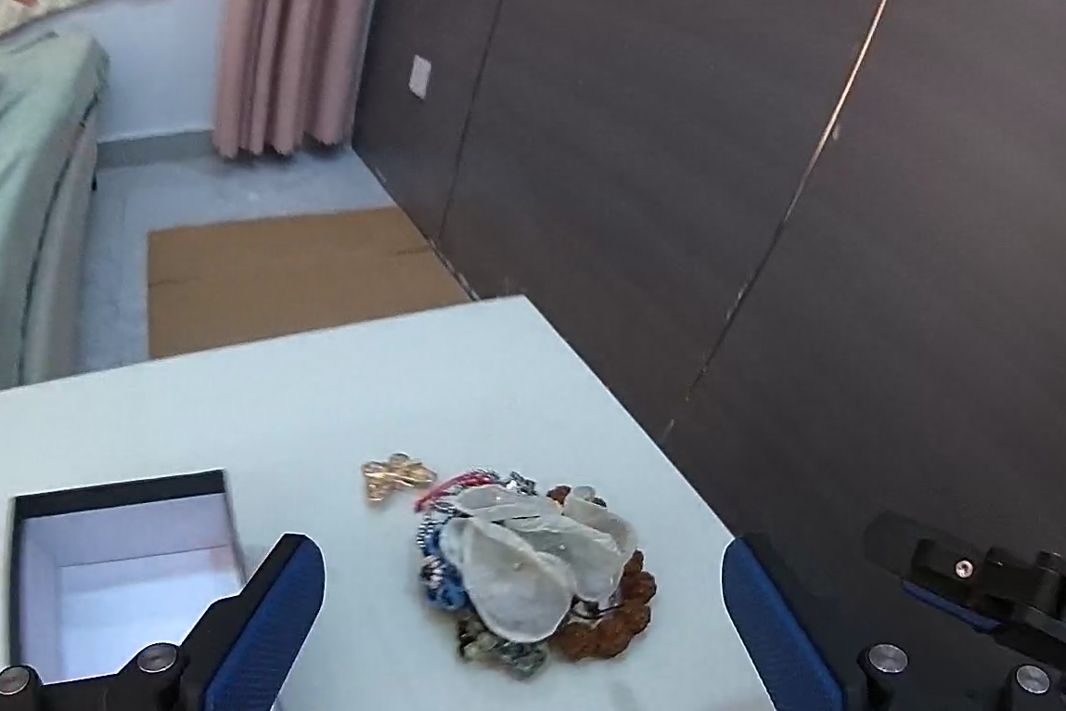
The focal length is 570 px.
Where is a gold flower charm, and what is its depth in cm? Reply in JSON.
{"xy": [388, 475], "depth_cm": 30.1}
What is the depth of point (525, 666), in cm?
23.6
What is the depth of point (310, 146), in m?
1.653
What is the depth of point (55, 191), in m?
0.660
